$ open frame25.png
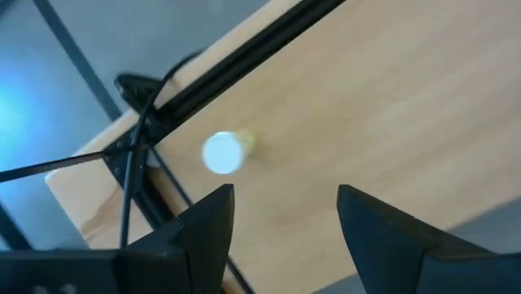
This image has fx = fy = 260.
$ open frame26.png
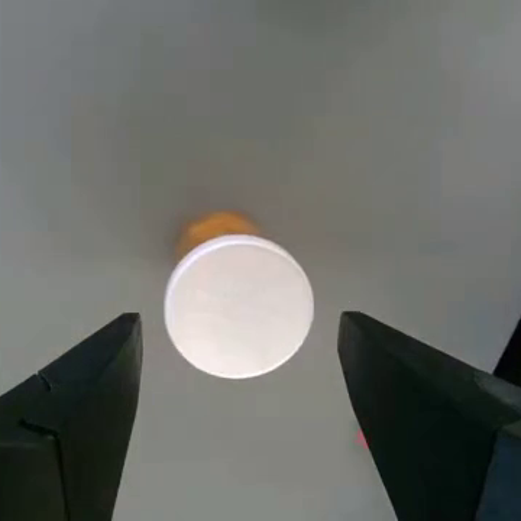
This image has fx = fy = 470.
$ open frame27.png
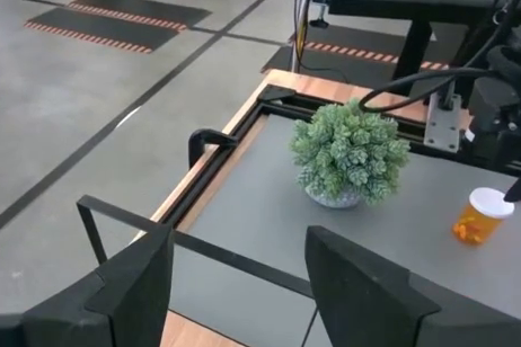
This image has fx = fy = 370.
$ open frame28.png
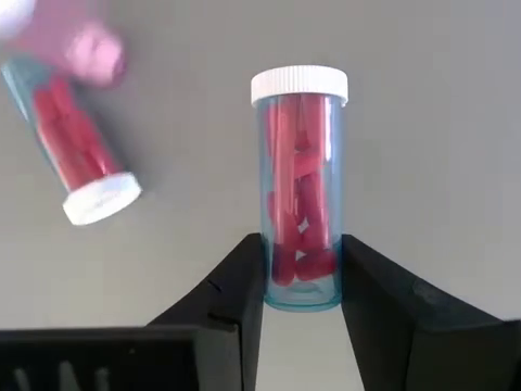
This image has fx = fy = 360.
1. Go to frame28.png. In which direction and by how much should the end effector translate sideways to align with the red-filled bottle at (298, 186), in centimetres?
Left by 0.4 cm
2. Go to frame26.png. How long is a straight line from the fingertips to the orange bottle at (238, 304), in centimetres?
About 3.6 cm
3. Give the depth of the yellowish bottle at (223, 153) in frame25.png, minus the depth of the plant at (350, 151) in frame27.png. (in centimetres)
-26.0 cm
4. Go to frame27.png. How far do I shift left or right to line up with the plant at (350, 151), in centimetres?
Right by 15.8 cm
